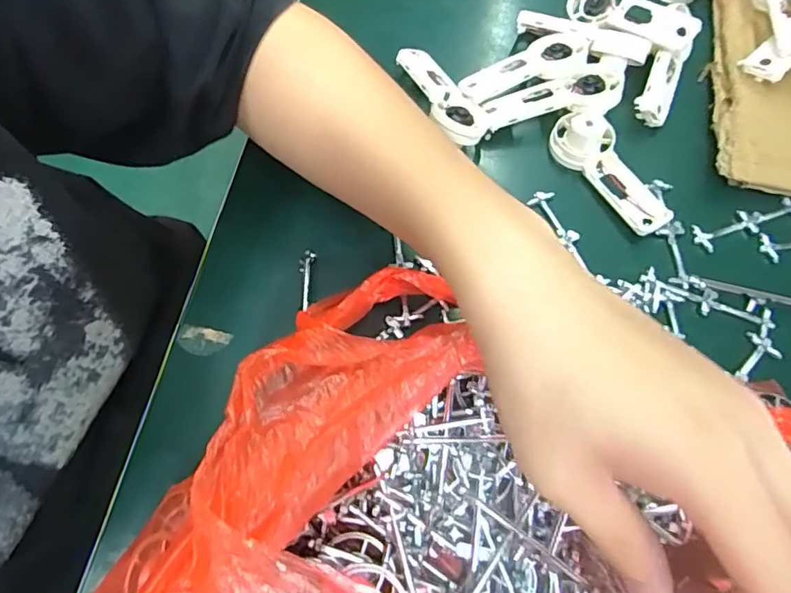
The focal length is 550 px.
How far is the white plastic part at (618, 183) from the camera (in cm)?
35.3
